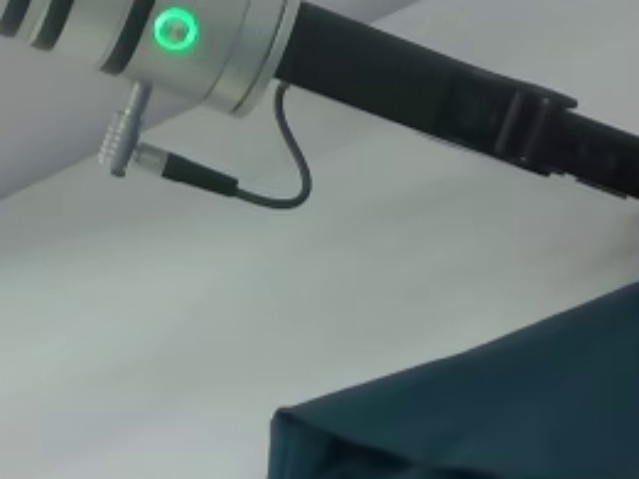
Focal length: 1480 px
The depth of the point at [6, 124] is 78.7 centimeters.
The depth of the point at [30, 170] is 80.3 centimeters.
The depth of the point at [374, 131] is 70.9 centimeters.
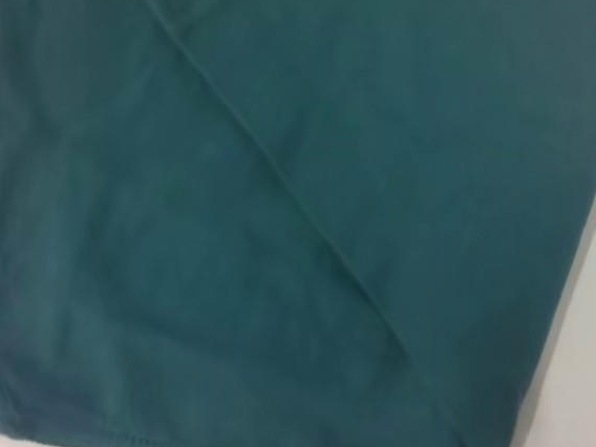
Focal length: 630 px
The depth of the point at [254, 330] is 20.7 centimeters.
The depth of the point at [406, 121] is 21.3 centimeters.
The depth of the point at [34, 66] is 22.8 centimeters.
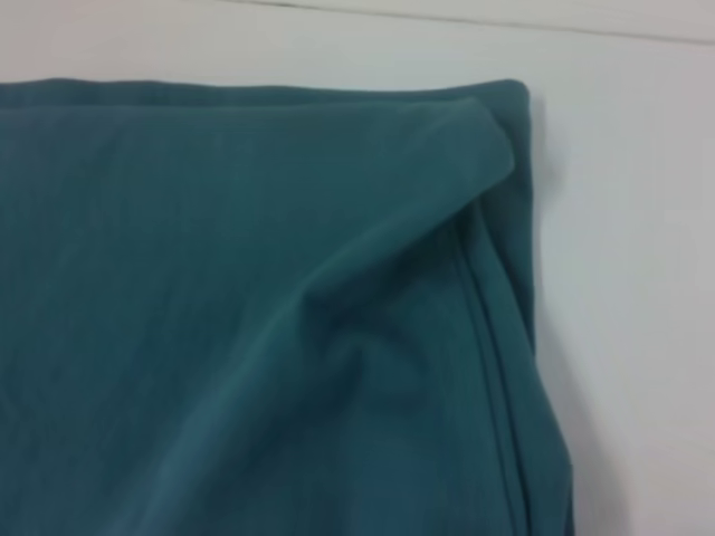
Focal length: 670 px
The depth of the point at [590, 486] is 21.1 centimeters.
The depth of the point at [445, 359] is 23.0 centimeters.
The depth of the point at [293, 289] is 24.3 centimeters.
